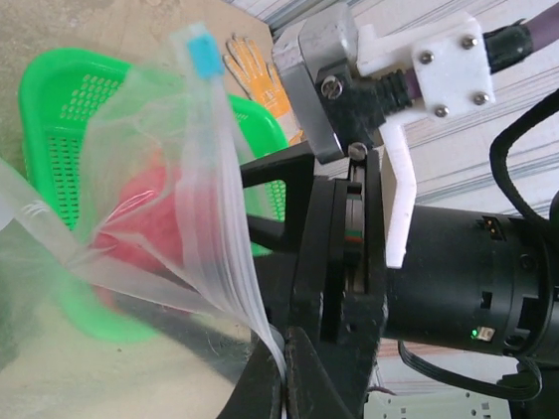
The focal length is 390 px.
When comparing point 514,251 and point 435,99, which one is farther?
point 514,251

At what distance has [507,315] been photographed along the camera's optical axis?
0.436ft

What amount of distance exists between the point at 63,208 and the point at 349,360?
0.366m

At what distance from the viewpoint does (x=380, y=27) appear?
804 millimetres

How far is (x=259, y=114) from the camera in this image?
1.861ft

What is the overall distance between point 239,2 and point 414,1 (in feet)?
1.160

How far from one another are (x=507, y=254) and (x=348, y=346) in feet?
0.218

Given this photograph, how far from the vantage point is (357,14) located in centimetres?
82.6

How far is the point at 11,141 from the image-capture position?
0.372 m

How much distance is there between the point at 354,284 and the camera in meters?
0.118

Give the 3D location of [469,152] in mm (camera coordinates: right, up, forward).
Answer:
(360, 108, 733)

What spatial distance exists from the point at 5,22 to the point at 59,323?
0.315 meters

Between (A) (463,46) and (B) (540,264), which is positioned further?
(B) (540,264)

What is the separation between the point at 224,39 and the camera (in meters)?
0.719

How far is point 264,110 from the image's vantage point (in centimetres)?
57.6

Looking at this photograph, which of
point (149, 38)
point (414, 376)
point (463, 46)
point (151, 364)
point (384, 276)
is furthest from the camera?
point (414, 376)

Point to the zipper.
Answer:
(223,225)

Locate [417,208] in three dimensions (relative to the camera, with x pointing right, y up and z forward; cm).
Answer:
(5.4, 0.1, 15.3)
